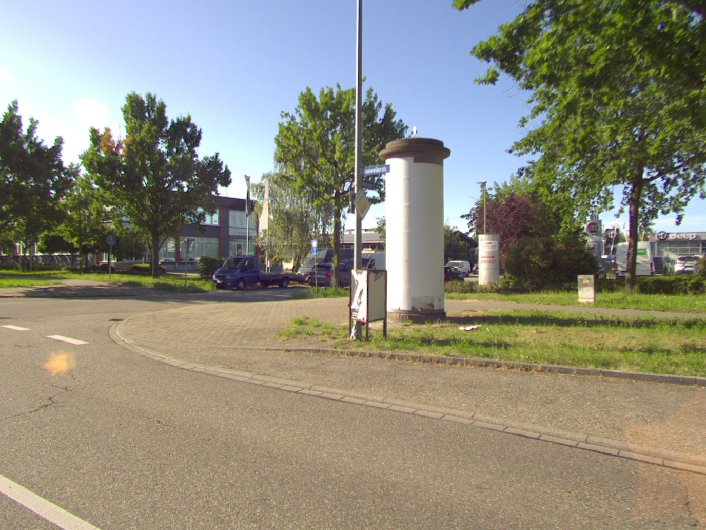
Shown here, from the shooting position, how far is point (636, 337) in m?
9.30

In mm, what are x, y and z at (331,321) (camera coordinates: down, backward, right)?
(1370, -12868, -553)

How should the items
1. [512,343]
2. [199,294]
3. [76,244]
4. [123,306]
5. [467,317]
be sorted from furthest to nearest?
1. [76,244]
2. [199,294]
3. [123,306]
4. [467,317]
5. [512,343]

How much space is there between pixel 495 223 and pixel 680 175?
54.4ft

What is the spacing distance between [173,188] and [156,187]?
4.18 feet

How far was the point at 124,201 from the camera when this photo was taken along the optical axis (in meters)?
32.4

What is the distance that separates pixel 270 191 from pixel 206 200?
13.4 m

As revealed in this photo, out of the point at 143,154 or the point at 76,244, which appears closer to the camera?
the point at 143,154

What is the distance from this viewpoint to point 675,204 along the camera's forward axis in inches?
715

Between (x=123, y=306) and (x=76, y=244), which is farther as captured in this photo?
(x=76, y=244)

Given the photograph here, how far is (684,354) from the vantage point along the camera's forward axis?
787 cm

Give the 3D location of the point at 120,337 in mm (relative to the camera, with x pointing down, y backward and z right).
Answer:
(1522, -10703, -4999)

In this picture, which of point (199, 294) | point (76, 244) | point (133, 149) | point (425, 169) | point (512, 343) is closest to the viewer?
point (512, 343)

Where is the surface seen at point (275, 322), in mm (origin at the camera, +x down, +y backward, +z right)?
(1409, -12893, -1970)

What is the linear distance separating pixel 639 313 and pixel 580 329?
468 cm

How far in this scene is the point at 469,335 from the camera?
10.1 meters

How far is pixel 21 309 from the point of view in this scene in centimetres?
1757

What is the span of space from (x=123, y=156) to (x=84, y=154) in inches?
92.5

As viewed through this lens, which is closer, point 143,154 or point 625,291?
point 625,291

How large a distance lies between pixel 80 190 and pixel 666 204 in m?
38.7

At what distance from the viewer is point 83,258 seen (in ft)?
149

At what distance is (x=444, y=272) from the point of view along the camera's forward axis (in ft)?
39.3

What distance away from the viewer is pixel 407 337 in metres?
9.98
